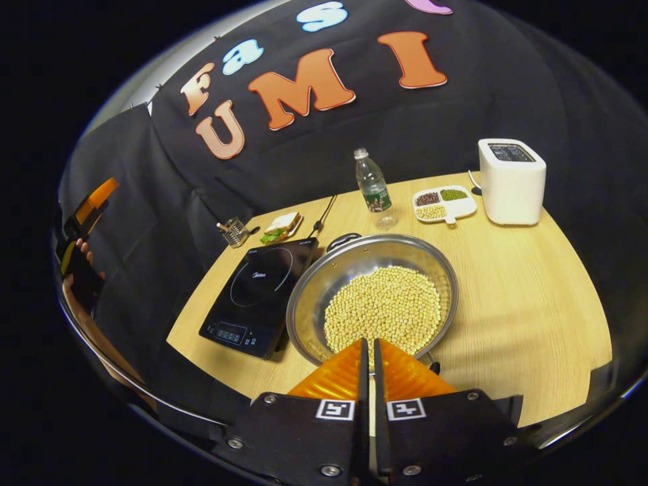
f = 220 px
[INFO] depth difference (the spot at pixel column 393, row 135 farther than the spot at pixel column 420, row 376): 22.8 in
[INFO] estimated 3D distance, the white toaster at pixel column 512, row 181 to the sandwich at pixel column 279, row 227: 25.3 in
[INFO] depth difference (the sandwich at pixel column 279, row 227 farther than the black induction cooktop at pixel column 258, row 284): 8.6 in
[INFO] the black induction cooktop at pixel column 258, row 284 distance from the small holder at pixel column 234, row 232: 16.6 in
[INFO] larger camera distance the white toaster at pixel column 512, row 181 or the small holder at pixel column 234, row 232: the small holder
